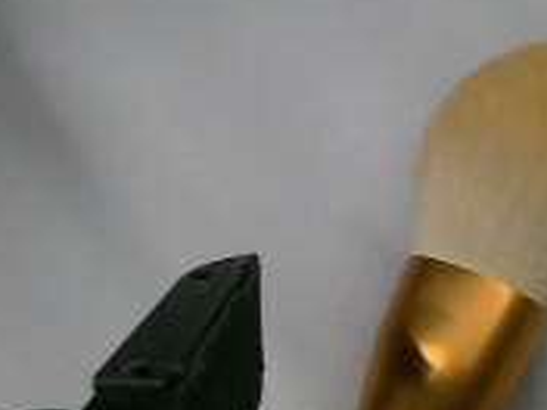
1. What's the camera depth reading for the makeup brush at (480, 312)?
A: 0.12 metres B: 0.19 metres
A
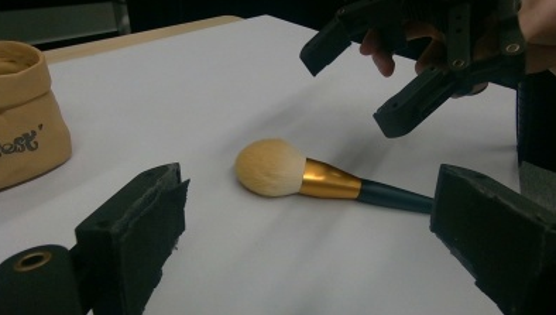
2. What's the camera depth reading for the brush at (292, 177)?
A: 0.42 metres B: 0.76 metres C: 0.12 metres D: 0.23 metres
D
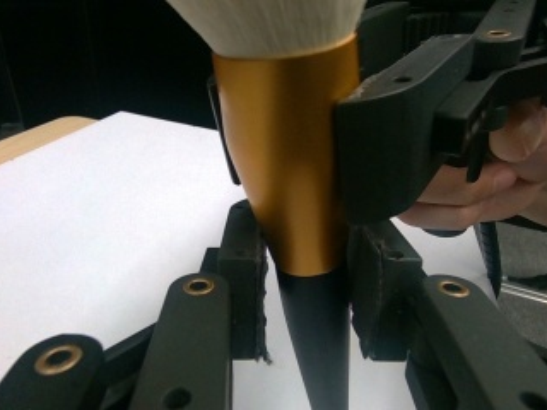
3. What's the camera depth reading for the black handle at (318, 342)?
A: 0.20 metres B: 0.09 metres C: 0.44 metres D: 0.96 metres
B
